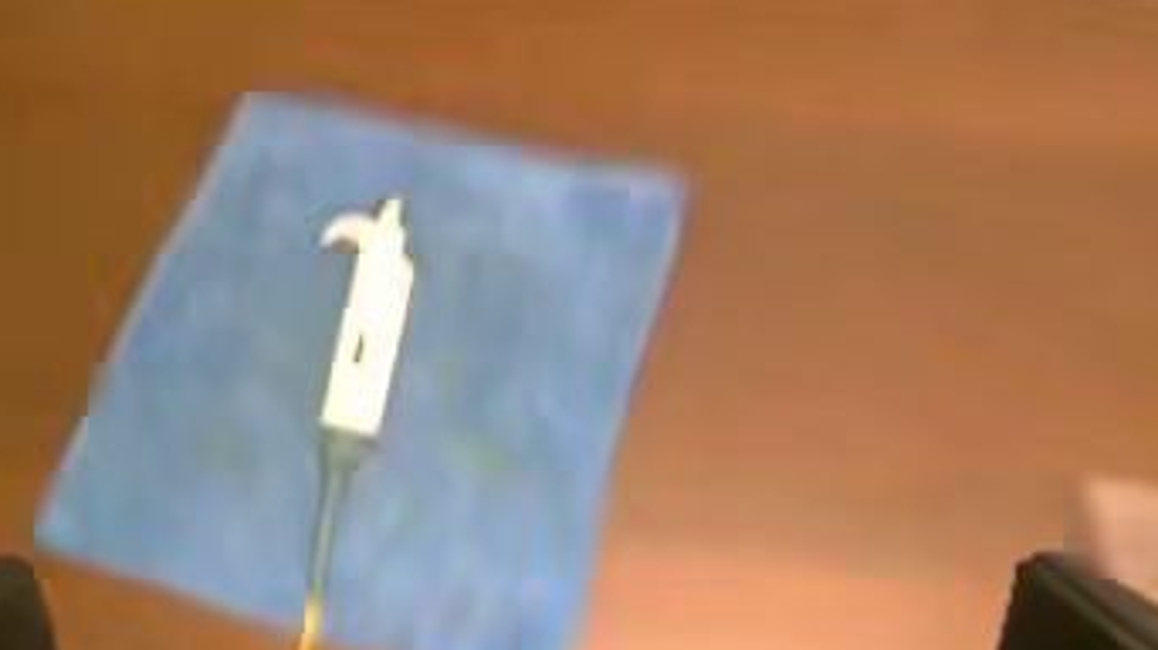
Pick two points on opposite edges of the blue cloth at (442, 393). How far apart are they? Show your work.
True size ≈ 28.3 cm
Opposite edges: (130, 314), (619, 438)
Size in the image = √((619 - 130)² + (438 - 314)²) = 504 px
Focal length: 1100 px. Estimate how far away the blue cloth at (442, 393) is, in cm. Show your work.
Distance = focal length · true size / size in the image = 1100 · 28.3 / 504 = 61.8 cm
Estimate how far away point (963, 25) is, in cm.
71.4
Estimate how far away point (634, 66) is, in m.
0.707
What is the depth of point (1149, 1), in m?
0.718
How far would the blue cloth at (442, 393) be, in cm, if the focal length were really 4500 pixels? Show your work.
Distance = focal length · true size / size in the image = 4500 · 28.3 / 504 = 252.7 cm
